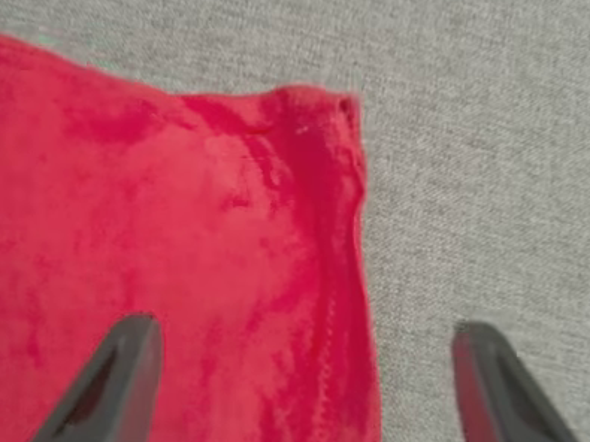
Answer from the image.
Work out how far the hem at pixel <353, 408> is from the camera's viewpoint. about 155mm
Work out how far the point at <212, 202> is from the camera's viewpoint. about 160mm
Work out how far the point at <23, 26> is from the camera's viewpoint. about 165mm
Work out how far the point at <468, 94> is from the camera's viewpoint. about 181mm
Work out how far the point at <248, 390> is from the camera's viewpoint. about 153mm
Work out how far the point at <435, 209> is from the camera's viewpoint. about 172mm
